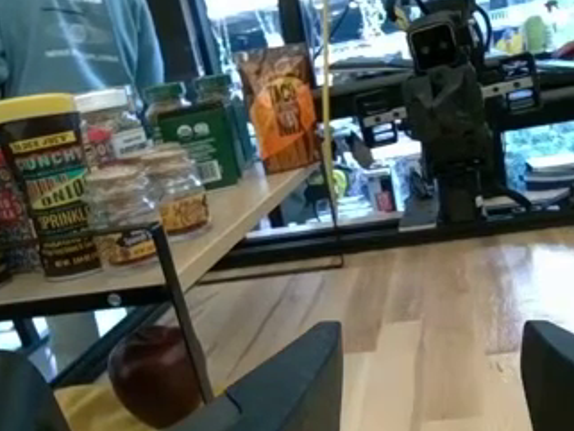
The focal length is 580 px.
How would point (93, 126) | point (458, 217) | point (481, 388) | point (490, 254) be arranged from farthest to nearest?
point (458, 217), point (490, 254), point (93, 126), point (481, 388)

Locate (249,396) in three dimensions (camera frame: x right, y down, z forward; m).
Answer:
(-0.005, 0.023, 0.074)

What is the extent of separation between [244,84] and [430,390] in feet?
1.180

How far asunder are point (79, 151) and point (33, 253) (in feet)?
0.294

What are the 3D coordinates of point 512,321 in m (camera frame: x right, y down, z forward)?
(0.204, 0.095, 0.497)

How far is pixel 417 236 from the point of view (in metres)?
0.756

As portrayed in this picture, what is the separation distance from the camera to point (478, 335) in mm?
486

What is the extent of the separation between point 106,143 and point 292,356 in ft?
1.337

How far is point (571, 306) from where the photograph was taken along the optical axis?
495 mm

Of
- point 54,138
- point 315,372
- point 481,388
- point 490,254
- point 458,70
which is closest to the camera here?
point 315,372

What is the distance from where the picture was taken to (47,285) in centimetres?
36.8

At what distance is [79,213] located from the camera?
0.355 metres

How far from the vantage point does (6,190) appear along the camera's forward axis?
0.400m

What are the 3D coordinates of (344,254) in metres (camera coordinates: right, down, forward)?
(0.080, 0.054, 0.786)

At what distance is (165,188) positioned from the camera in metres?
0.408

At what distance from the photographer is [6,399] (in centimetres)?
19.9

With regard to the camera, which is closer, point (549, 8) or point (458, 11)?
point (458, 11)

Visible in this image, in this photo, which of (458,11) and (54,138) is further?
(458,11)

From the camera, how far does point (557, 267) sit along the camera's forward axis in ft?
1.922

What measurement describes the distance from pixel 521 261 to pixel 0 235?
496mm

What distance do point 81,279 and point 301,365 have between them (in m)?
0.306
